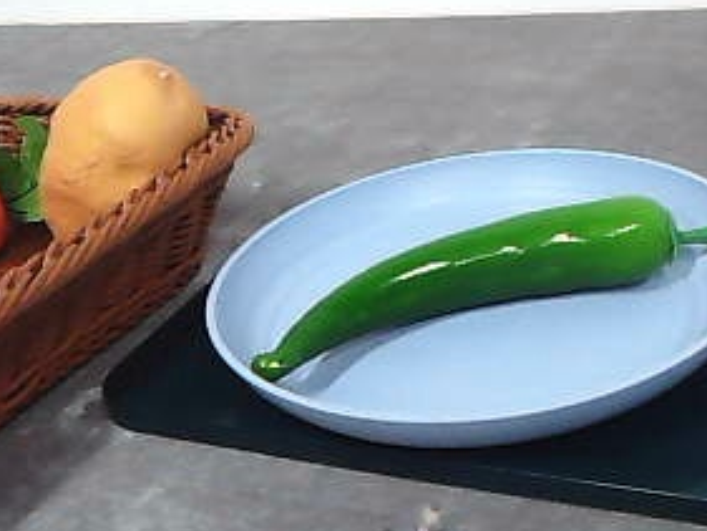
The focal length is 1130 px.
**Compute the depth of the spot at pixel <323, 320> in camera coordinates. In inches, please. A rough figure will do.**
15

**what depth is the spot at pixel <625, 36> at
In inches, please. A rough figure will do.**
27

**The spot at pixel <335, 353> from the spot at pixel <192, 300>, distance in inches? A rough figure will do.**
3

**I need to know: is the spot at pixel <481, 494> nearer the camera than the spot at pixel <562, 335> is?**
Yes.

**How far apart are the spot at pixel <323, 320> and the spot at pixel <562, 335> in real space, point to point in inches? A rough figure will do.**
3

